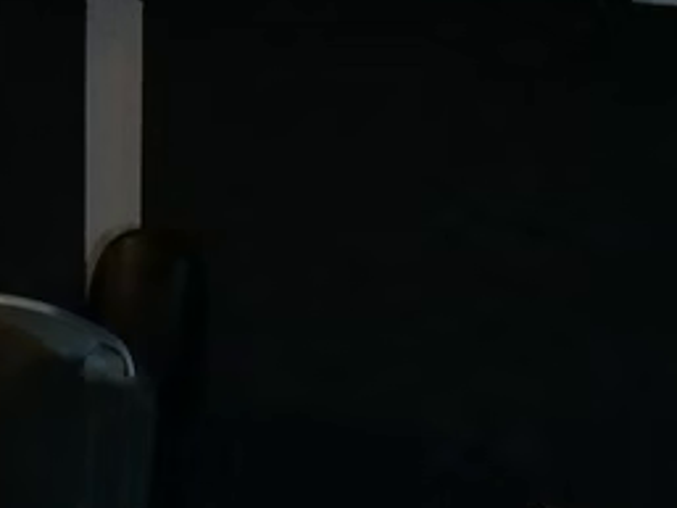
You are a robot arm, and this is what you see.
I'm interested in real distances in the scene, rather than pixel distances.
Checking: how far is point [96, 51] from point [327, 217]?
16 cm
What depth does the camera see point [356, 406] at?
62 cm
Need depth of point [96, 51] from the camera.
61 cm
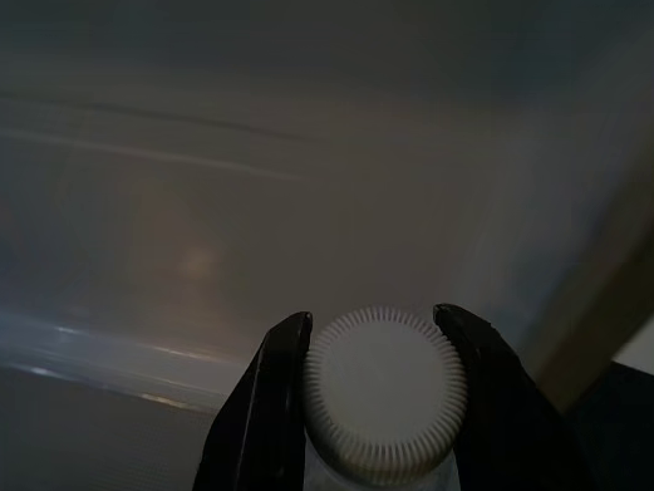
Checking: how far is point [398, 426] from point [209, 437]?
3 cm
What depth does the camera see point [209, 437] at?
8 cm
Need depth of point [369, 352] from the camera.
9 cm
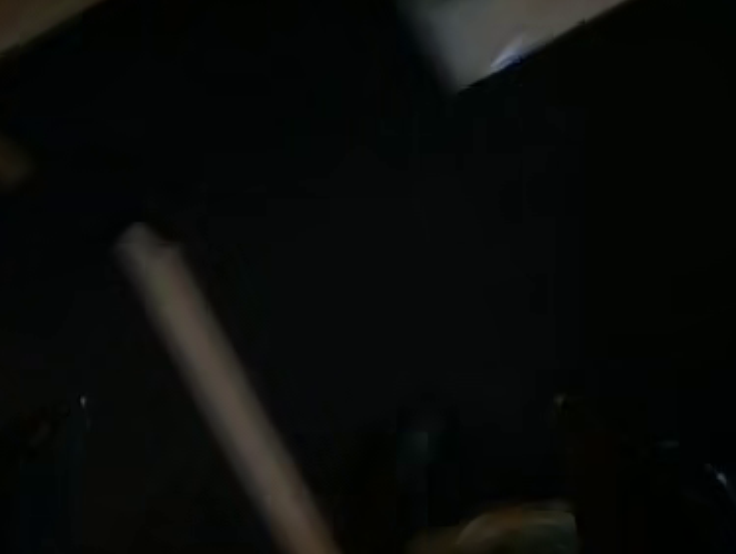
Checking: how far is point [177, 307] from point [330, 492]?
19 cm
What depth does the camera see point [330, 492] at?
63 cm
Need depth of point [216, 274] from the camera.
64 cm
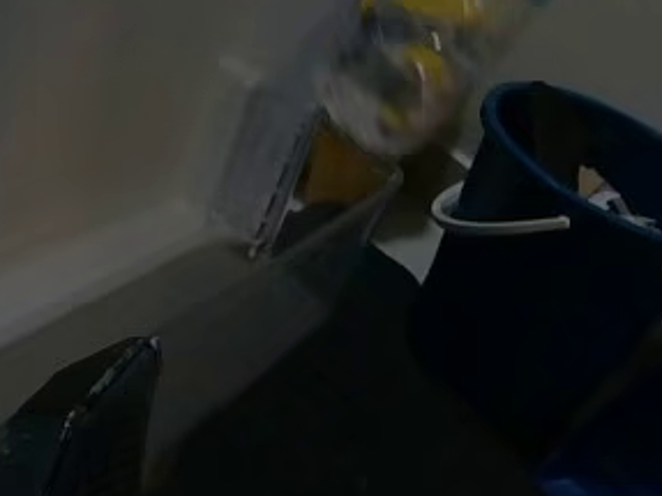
Checking: how far is point [467, 444] from point [614, 469]?
16 cm
What depth does the camera see point [614, 469] at?
95 cm
Need depth of point [418, 307] from the camera.
97 cm
